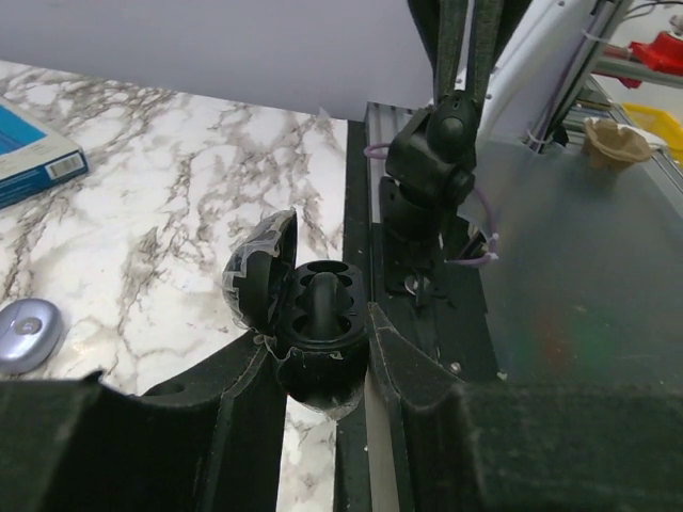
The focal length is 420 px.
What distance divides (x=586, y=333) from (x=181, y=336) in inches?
16.69

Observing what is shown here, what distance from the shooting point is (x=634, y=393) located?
34 mm

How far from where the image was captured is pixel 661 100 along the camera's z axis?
2.376 metres

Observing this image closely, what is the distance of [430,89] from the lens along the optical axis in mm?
682

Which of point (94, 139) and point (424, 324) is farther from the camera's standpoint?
point (94, 139)

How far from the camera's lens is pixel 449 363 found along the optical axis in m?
0.402

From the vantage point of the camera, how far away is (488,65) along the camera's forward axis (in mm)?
132

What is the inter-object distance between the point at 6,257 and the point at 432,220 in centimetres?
42.6

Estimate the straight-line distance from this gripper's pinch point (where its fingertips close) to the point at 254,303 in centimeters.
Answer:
5.6

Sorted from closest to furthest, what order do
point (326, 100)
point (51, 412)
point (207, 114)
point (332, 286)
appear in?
point (51, 412), point (332, 286), point (207, 114), point (326, 100)

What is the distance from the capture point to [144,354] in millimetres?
356

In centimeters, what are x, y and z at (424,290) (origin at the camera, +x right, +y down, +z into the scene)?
(8.6, 3.2, 45.0)

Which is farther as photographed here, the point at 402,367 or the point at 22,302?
the point at 22,302

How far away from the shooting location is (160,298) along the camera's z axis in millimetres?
395

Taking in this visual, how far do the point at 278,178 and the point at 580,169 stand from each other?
0.512m

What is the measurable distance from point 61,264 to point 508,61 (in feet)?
1.536

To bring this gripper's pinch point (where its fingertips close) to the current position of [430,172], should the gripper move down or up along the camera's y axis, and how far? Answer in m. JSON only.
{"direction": "up", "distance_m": 0.104}

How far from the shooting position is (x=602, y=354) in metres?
0.444

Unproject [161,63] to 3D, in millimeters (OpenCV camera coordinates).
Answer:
(-287, -310, 649)

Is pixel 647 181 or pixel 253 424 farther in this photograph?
pixel 647 181

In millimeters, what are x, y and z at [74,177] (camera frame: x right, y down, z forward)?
(-313, -97, 480)

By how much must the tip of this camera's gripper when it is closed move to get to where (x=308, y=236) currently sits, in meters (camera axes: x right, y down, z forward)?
(-0.035, -0.047, 0.335)

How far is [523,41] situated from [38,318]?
488mm

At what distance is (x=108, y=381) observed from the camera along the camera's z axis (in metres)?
0.335

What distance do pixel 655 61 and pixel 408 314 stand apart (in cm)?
114.4

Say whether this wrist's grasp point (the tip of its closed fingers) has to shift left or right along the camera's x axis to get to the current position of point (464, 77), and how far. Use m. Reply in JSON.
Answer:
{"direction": "right", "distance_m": 0.046}

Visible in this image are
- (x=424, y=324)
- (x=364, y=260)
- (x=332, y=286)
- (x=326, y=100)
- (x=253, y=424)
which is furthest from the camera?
(x=326, y=100)
